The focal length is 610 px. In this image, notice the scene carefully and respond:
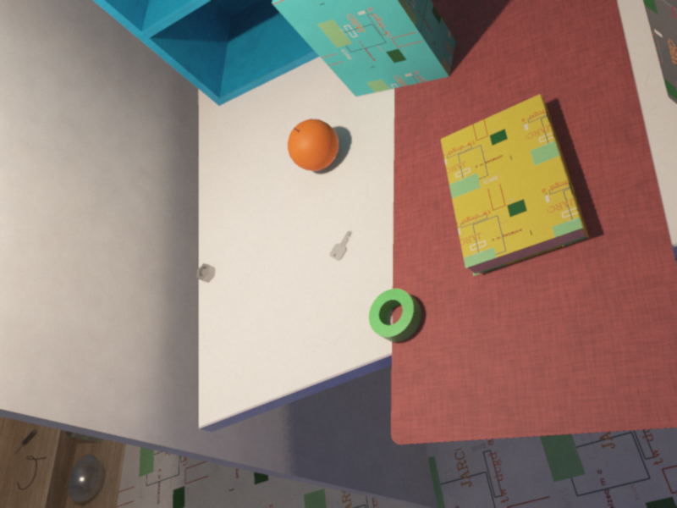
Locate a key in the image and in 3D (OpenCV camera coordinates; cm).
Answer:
[340,248], at (0.3, -0.7, 82.1)

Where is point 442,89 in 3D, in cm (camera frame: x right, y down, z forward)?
(14.3, -22.7, 84.0)

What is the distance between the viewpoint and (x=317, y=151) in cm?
85.8

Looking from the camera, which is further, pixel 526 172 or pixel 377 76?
pixel 377 76

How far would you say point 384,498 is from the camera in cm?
131.8

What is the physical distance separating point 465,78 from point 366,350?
1.278 feet

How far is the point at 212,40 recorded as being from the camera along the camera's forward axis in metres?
1.153

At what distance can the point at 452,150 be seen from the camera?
0.754 meters

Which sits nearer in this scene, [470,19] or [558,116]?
[558,116]

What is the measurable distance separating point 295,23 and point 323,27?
38mm

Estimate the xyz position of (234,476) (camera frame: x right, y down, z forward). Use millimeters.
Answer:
(-321, 688, 1890)

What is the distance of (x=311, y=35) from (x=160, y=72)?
1.718 ft

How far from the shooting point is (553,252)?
2.133ft

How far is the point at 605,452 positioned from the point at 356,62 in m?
1.027

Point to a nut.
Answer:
[206,273]

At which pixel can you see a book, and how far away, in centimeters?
[511, 188], 68.4 centimeters

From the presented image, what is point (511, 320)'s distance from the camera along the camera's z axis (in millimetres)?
646

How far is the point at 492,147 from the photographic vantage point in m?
0.722

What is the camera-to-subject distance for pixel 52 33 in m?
1.001

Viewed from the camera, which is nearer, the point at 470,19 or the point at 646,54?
the point at 646,54
